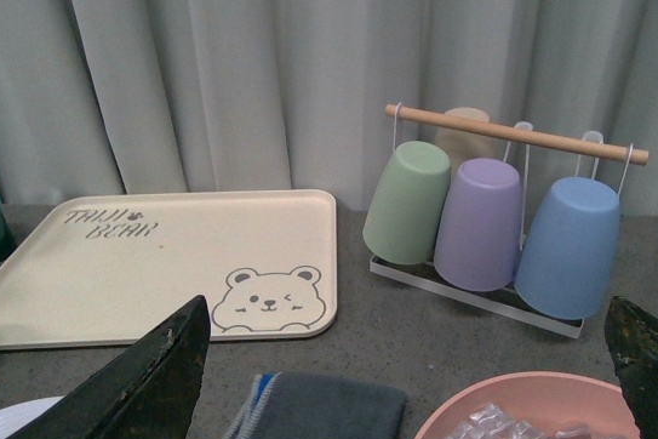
Q: What is the lateral distance, with direction, from the gripper tips to the cup rack seen at <504, 302>?
[1] right: 13.8 cm [2] left: 13.8 cm
A: 1
Q: on the wrist cam picture how far up or down is the plate seen at <555, 400> from where the fingers aim
[1] down: 19.8 cm [2] up: 19.8 cm
A: 1
Q: Given the gripper's current pointing direction, how far ahead of the fingertips is the cup rack seen at <504, 302>?
[1] 9.3 cm [2] 16.4 cm [3] 5.2 cm [4] 29.1 cm
A: 4
